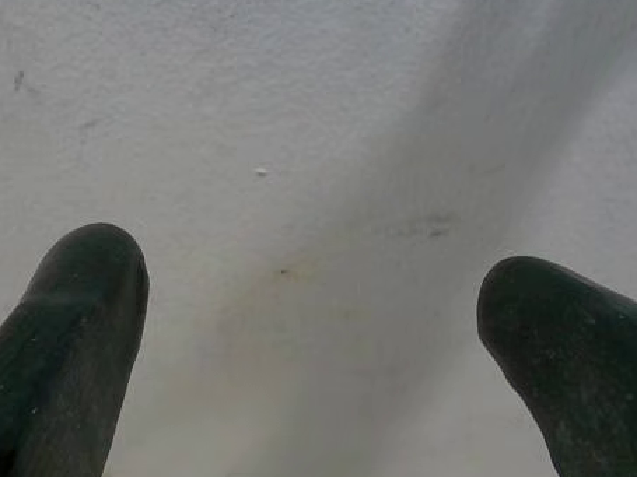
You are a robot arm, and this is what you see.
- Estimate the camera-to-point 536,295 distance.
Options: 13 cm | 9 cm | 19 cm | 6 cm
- 9 cm
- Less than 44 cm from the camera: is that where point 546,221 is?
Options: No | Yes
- Yes
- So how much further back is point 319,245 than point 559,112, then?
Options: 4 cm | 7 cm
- 4 cm
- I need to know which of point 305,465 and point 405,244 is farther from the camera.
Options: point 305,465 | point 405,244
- point 305,465
